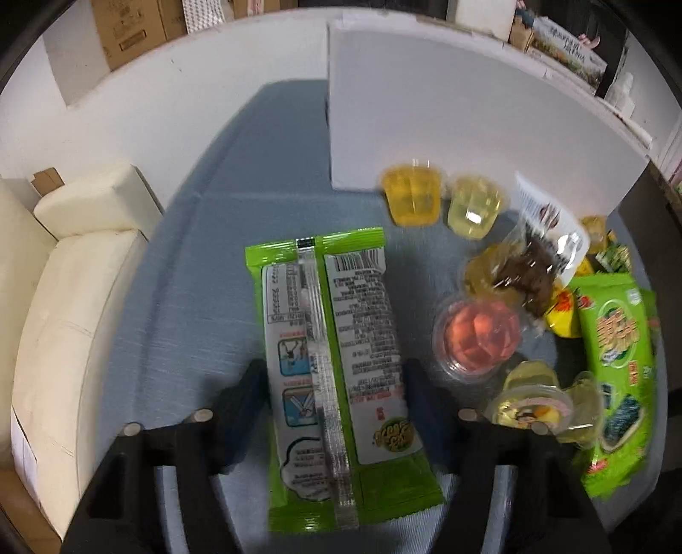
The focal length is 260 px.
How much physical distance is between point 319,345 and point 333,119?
123 millimetres

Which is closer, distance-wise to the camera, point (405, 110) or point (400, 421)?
point (400, 421)

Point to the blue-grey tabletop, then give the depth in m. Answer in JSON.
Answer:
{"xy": [179, 298], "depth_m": 0.141}

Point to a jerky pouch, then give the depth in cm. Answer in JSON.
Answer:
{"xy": [529, 273], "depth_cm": 10.5}

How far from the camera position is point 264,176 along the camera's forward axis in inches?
7.32

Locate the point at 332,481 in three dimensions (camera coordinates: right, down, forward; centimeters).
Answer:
(-0.2, 7.3, 8.4)

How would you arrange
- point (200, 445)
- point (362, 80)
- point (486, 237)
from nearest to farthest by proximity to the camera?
point (200, 445) < point (362, 80) < point (486, 237)

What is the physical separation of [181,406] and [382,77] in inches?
7.95

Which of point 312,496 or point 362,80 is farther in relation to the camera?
point 362,80

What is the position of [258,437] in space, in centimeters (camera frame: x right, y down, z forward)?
(-3.7, 6.8, 10.9)

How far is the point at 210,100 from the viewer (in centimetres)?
33.1

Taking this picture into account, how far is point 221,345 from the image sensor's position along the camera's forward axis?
12.9cm

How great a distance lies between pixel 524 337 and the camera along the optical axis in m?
0.130

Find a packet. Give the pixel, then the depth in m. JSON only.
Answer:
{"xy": [337, 362], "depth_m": 0.105}

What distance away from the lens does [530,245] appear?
0.364ft

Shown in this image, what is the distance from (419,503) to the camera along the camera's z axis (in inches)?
2.94

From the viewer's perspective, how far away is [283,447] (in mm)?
91

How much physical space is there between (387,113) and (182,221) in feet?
0.522

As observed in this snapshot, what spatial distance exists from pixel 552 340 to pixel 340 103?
19.6 cm

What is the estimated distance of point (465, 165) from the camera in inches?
5.70
